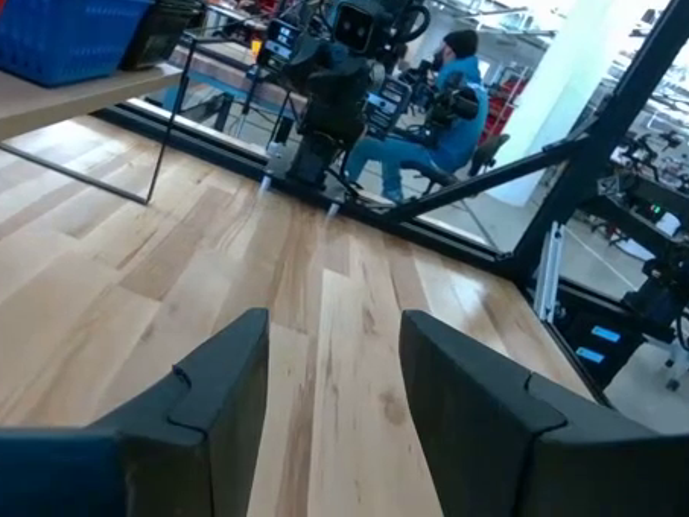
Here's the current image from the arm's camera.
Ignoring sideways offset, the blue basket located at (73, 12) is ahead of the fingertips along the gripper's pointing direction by 0.190 m.
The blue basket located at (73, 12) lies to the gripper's left.
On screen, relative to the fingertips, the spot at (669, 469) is lower.
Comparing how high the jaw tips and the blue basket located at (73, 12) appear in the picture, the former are lower.
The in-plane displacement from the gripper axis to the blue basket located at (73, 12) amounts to 0.131 m to the left and 0.084 m up.
